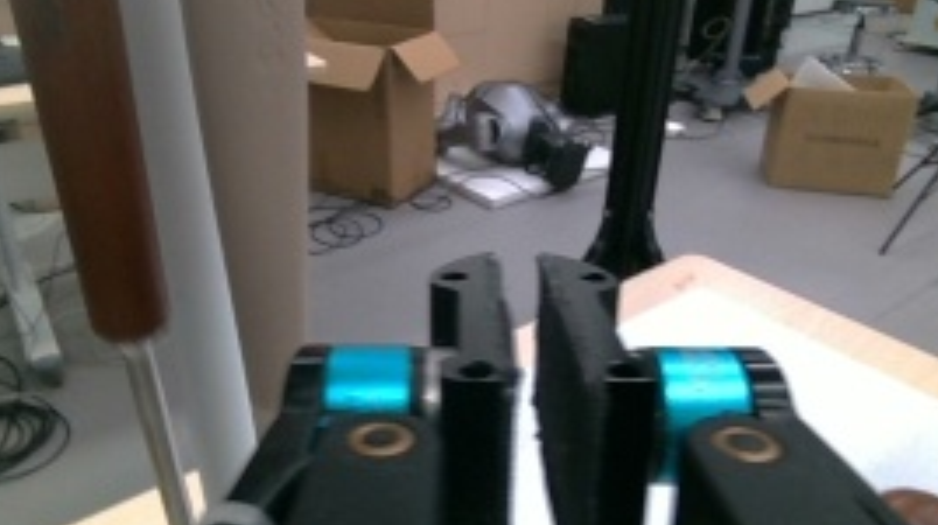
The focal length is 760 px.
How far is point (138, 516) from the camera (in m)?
0.52
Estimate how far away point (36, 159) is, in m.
1.82
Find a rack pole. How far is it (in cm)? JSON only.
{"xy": [162, 127], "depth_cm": 17.7}
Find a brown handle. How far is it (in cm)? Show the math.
Position in the image: (78, 110)
Edge pixels: (39, 107), (132, 88)
Size in pixels = √((132 − 39)² + (107 − 88)²) = 95 px
True size ≈ 1.6 cm
Depth = focal length × true size / size in pixels = 760 × 1.6 / 95 = 12.8 cm
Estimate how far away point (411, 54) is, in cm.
232.9
